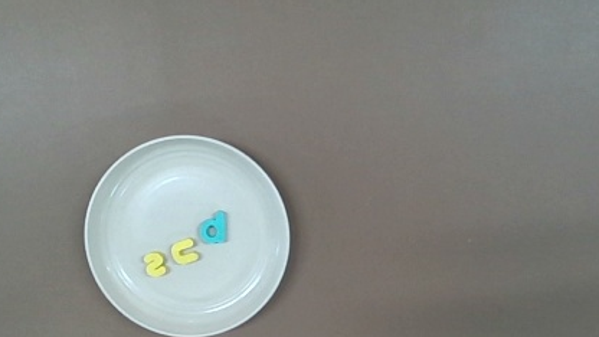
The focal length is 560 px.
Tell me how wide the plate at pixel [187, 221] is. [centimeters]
19.8 cm.
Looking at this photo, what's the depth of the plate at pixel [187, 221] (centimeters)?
55.5 cm.
